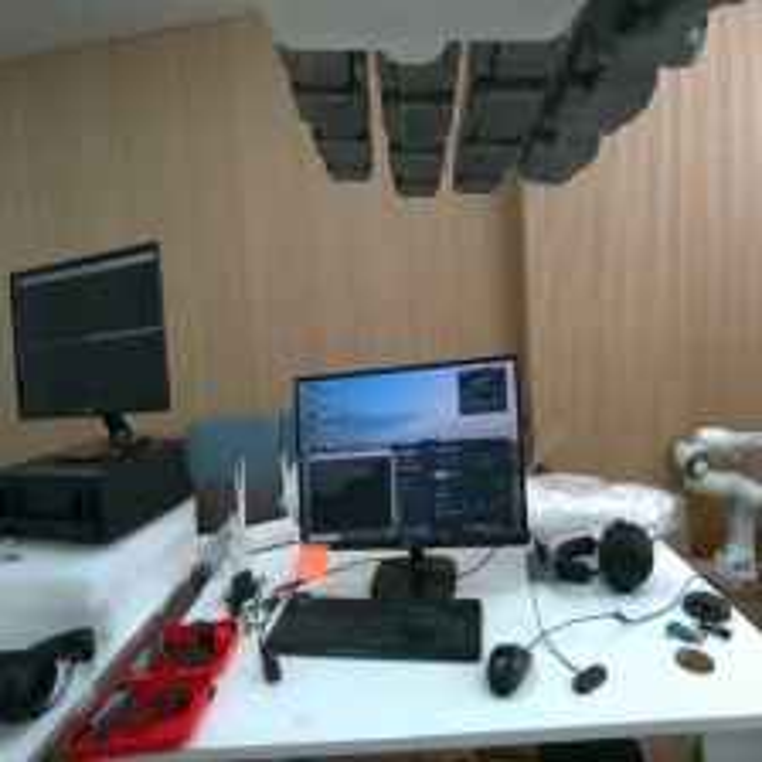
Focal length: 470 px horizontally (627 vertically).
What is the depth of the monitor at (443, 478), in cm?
112.3
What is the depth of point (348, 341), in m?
2.785
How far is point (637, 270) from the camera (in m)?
2.462
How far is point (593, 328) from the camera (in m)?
2.485
